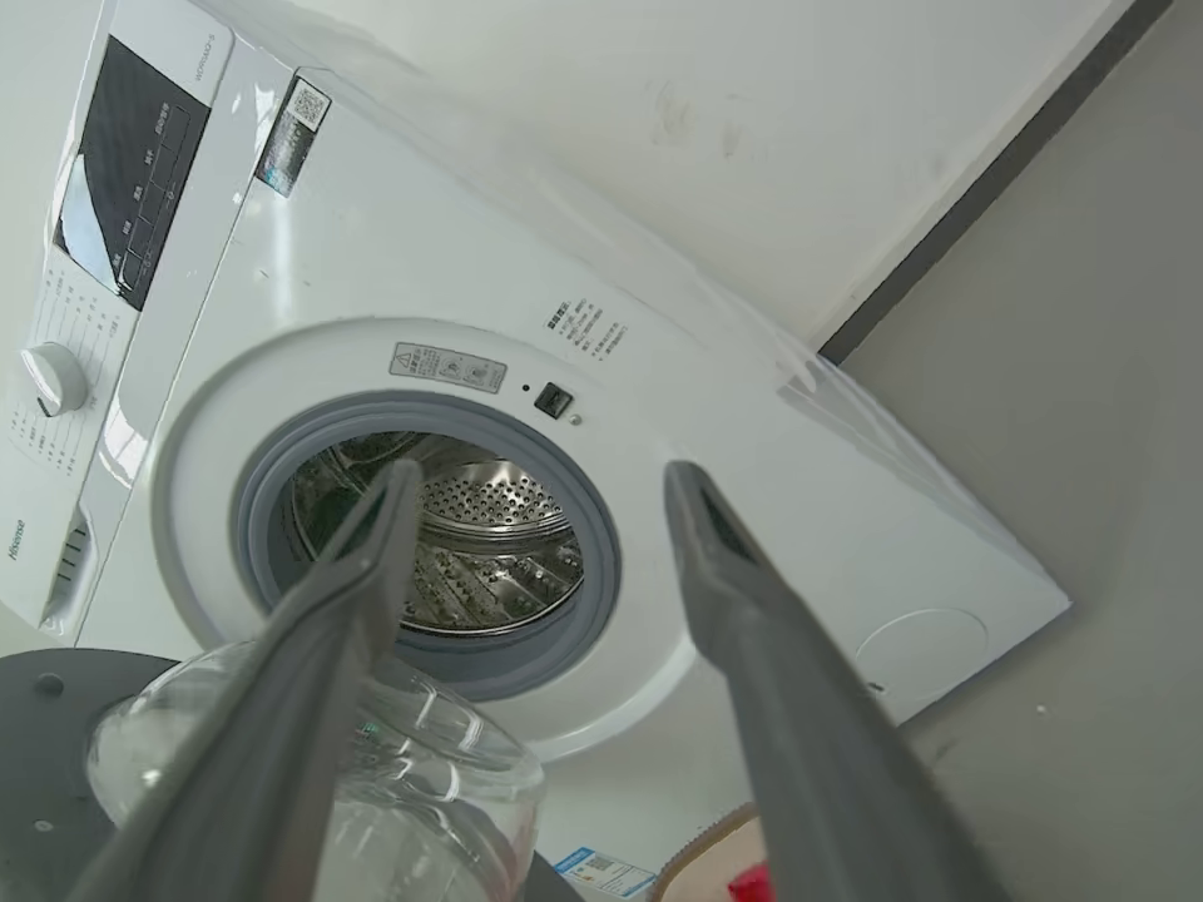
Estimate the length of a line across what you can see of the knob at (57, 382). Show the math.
Actual size: about 5.3 cm
Endpoints: (44, 343), (68, 411)
Size in pixels = sqrt((68 - 44)^2 + (411 - 343)^2) = 72 px
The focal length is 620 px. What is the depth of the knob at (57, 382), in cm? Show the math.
Distance = focal length * actual size / size in pixels = 620 * 5.3 / 72 = 45.6 cm
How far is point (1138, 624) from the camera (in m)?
0.48
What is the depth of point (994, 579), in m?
0.49
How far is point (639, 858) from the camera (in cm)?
72.2
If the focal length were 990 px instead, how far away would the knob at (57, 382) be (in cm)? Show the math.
Distance = focal length * actual size / size in pixels = 990 * 5.3 / 72 = 72.9 cm
